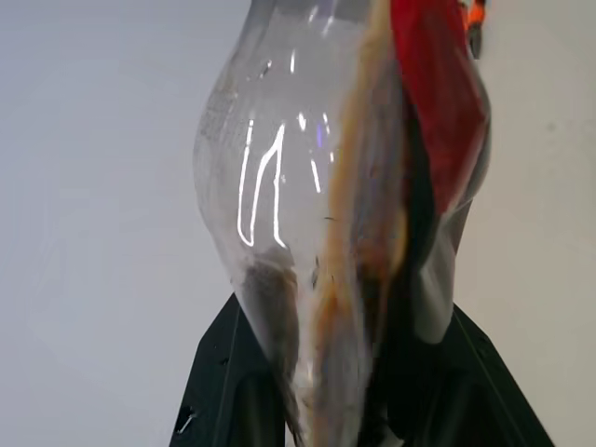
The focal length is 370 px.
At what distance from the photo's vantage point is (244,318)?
72mm

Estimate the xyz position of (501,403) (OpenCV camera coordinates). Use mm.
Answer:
(33, 29, 58)

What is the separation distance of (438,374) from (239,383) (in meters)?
0.035

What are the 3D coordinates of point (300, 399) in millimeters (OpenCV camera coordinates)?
(1, 29, 61)

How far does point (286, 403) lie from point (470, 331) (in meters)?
0.039

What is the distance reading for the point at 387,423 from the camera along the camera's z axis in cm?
6.6

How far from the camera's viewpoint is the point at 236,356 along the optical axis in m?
0.064

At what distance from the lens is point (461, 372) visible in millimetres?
64

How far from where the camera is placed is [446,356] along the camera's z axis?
67 mm

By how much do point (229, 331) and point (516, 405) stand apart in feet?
0.165

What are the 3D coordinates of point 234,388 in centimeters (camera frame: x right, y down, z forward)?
(-1.0, 2.6, 5.9)

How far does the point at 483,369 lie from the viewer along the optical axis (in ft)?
0.209

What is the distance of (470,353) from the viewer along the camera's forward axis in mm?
67

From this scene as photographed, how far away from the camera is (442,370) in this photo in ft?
0.215

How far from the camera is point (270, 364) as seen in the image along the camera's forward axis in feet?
0.212
